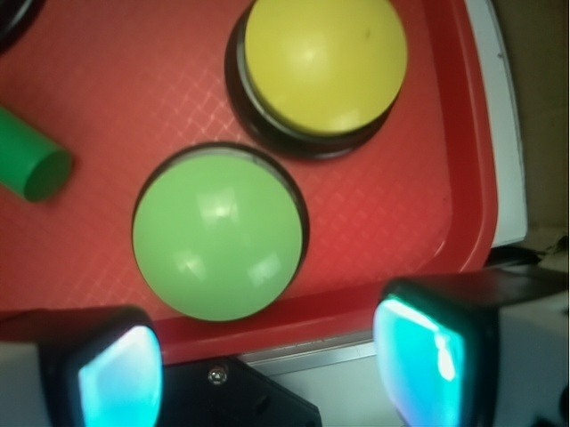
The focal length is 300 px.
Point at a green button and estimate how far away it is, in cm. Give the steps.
Location: (218, 241)
Edge pixels: (220, 142), (220, 321)
Span in pixels = 321 - 142 = 179 px
Physical span ≈ 7.9 cm
Depth = focal length · physical span / span in pixels = 300 · 7.9 / 179 = 13.2 cm
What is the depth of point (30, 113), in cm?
14.2
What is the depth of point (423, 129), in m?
0.16
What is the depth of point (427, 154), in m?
0.16
